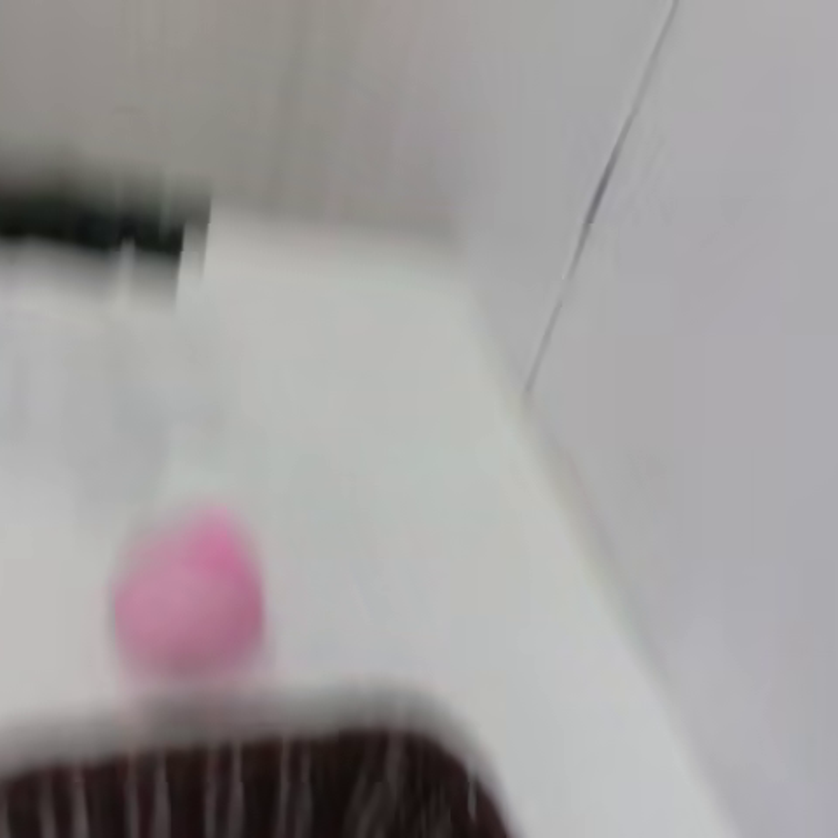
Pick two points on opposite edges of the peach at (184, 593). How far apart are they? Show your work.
Real size: about 6.8 cm
Opposite edges: (111, 600), (263, 587)
Apparent size = sqrt((263 - 111)^2 + (600 - 587)^2) = 153 px
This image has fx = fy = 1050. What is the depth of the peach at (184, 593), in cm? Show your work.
Distance from the camera = focal length * real size / apparent size = 1050 * 6.8 / 153 = 46.7 cm
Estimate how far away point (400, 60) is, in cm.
79.3
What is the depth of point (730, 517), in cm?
51.9
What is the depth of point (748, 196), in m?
0.508
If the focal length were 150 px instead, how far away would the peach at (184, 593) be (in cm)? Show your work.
Distance from the camera = focal length * real size / apparent size = 150 * 6.8 / 153 = 6.7 cm
